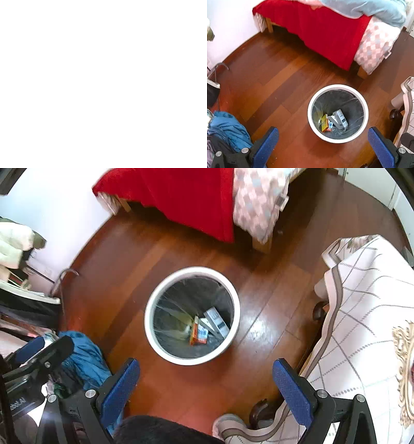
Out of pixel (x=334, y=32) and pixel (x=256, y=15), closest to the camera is pixel (x=334, y=32).
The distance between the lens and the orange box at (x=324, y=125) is 54.7 cm.
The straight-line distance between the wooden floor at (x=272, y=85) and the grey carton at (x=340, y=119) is 57.0 cm.
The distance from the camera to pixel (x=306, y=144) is 56.1 cm.
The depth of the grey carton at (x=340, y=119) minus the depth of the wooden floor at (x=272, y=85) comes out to -28.6 cm.
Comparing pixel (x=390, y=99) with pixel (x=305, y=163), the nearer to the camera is pixel (x=305, y=163).
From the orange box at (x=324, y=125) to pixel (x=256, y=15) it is 144.0 cm.
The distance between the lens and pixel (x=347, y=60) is 67.9 cm.
